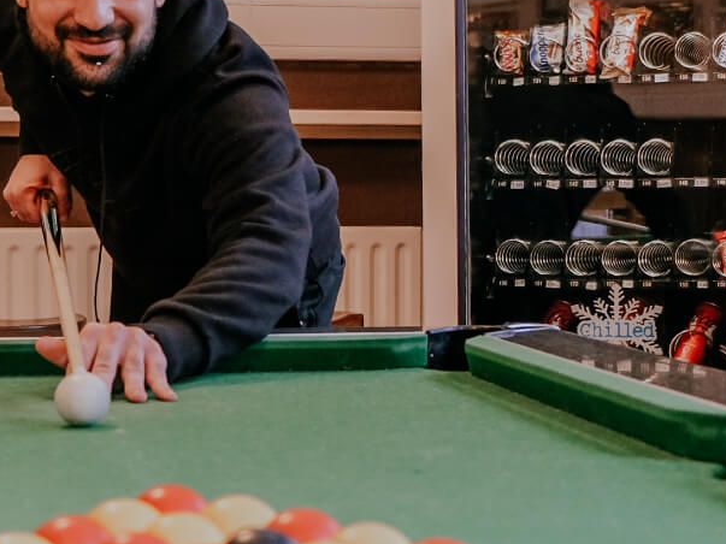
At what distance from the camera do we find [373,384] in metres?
1.87

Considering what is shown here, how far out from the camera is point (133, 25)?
235 cm

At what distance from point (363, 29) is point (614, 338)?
1187mm

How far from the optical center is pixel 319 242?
108 inches

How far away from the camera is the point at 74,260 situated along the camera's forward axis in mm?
3891

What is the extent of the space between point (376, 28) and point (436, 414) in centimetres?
259

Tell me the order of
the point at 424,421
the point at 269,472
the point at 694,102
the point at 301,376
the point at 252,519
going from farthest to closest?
the point at 694,102 > the point at 301,376 > the point at 424,421 > the point at 269,472 > the point at 252,519

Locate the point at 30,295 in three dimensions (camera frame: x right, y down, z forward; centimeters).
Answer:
(-94, 7, 390)

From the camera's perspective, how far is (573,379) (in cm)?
160

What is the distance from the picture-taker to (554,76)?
3.62 m

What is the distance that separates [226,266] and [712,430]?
0.96 metres

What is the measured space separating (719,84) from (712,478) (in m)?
2.54

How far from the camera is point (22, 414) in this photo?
1.66 meters

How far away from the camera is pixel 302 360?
80.0 inches

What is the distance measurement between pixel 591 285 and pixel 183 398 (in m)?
2.08

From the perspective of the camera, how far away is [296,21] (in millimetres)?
4015

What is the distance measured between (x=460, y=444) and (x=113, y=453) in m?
0.36

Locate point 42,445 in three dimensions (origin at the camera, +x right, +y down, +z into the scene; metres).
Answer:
(-0.34, 0.18, 1.46)

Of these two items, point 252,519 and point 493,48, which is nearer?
point 252,519

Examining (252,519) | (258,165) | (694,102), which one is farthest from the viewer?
(694,102)

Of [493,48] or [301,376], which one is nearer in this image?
[301,376]

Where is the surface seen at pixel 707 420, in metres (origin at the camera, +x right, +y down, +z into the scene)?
(0.33, 0.14, 1.30)

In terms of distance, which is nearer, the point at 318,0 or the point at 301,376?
the point at 301,376
